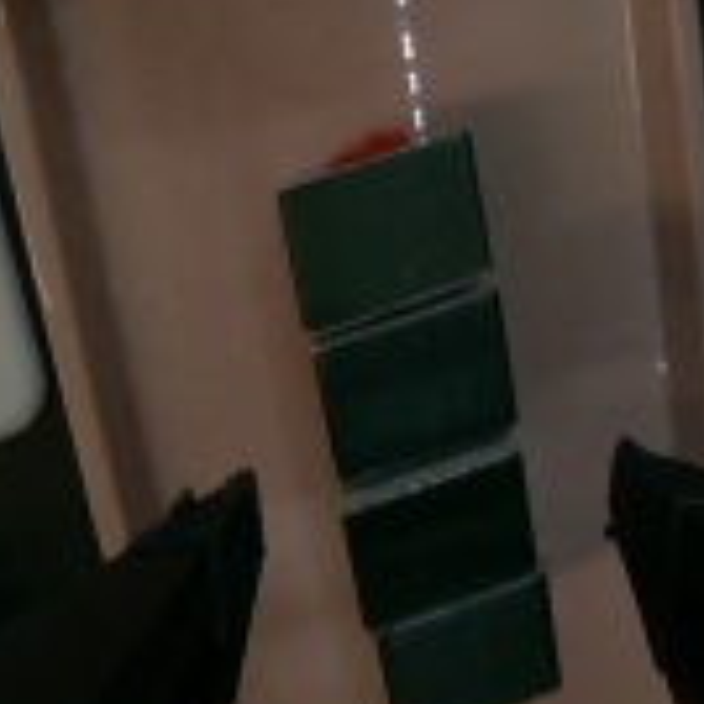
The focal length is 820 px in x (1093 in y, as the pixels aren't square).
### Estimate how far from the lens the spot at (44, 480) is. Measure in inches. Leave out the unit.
7.4

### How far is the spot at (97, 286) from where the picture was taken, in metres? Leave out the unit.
0.182

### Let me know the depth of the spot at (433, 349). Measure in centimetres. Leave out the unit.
15.7

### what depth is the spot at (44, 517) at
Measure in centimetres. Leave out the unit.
18.8

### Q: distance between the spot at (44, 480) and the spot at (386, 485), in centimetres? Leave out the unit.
8.0

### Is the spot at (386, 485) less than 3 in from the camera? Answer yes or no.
no

